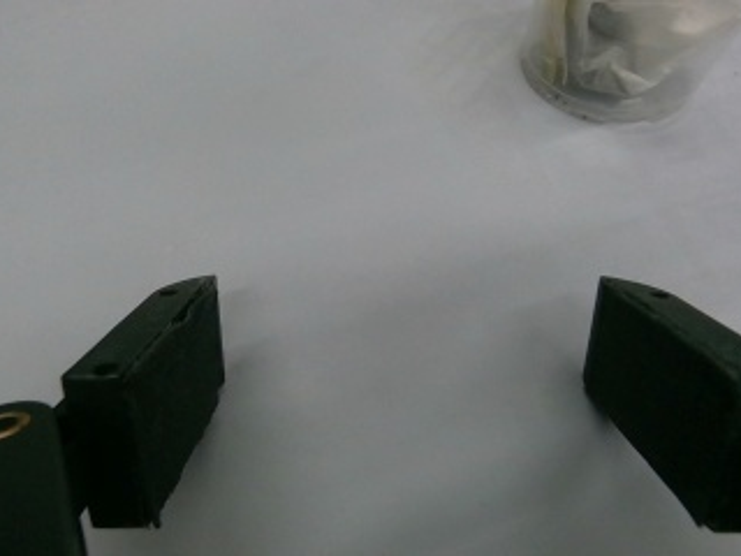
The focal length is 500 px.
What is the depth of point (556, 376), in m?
0.106
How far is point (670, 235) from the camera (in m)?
0.123
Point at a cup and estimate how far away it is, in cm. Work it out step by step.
Pixel: (628, 52)
Endpoints: (522, 61), (712, 61)
Size in the image = 712 - 522 = 190 px
Real size ≈ 5.4 cm
Distance from the camera = focal length · real size / size in the image = 500 · 5.4 / 190 = 14.2 cm
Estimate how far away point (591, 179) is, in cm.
13.2
